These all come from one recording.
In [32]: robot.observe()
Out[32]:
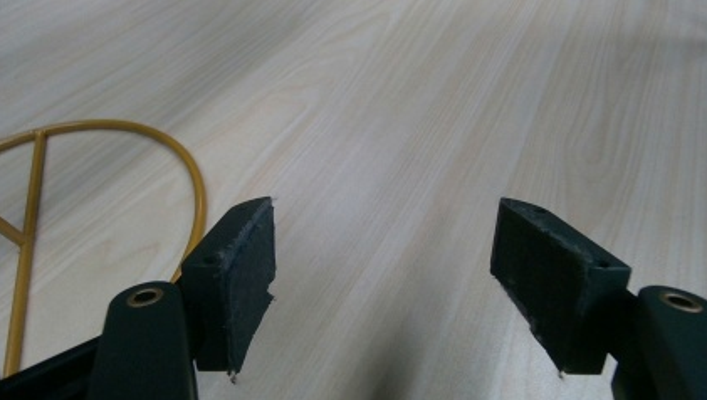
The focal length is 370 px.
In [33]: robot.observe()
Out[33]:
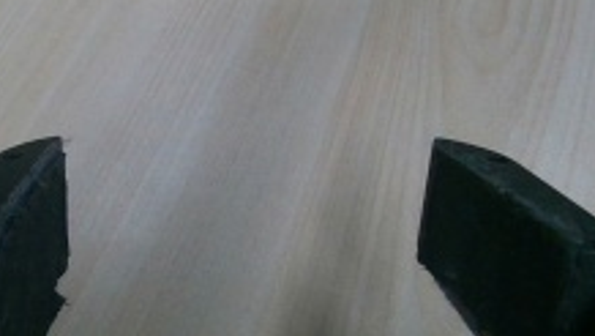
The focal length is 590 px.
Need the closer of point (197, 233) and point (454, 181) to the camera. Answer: Point (454, 181)
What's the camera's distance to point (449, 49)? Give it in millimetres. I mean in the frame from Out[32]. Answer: 261 millimetres
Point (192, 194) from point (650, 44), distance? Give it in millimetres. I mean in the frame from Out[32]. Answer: 327 millimetres
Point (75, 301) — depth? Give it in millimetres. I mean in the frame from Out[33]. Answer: 137 millimetres
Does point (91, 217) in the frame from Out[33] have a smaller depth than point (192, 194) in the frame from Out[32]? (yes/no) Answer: Yes
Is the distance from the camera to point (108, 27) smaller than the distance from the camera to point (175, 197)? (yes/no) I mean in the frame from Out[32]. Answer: No
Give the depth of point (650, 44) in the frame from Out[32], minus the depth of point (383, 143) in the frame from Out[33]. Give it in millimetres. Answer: 97 millimetres
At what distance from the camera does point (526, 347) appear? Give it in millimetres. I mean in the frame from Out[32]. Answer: 141 millimetres
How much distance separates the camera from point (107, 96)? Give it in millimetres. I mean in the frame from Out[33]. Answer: 167 millimetres
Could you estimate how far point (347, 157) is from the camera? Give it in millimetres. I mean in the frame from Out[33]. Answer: 163 millimetres
